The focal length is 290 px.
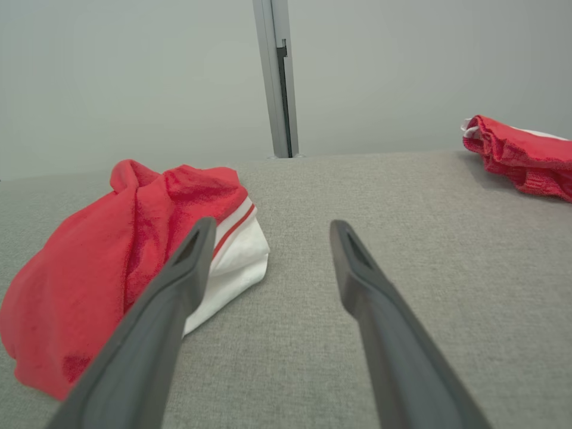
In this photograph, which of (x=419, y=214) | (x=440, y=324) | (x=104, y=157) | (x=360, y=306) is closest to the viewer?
(x=360, y=306)

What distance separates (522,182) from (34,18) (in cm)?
96.7

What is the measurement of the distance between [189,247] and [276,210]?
8.24 inches

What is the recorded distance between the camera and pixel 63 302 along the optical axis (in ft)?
0.488

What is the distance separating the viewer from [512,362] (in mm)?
162

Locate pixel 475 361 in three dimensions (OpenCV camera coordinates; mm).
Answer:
(107, 83, 165)

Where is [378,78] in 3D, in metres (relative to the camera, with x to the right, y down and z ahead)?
(0.191, -0.284, 0.605)

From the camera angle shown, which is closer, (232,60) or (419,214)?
(419,214)

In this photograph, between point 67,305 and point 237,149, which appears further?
point 237,149

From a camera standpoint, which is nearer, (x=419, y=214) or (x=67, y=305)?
(x=67, y=305)

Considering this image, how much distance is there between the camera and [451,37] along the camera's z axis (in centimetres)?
54.7

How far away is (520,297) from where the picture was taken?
0.638 feet

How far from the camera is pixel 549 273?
0.683 ft

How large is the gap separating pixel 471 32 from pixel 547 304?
558mm

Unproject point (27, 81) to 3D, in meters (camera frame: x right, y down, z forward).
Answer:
(-0.668, -0.343, 0.702)

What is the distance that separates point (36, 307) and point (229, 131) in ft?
2.001

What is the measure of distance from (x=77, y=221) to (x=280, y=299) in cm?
15.1

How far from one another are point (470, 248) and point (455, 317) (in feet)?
0.236

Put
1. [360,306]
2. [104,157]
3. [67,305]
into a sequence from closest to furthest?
1. [360,306]
2. [67,305]
3. [104,157]

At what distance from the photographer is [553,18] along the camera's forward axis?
506 mm

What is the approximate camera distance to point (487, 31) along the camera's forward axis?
53.3 centimetres

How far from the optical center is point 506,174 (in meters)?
0.303

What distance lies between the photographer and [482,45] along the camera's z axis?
21.53 inches
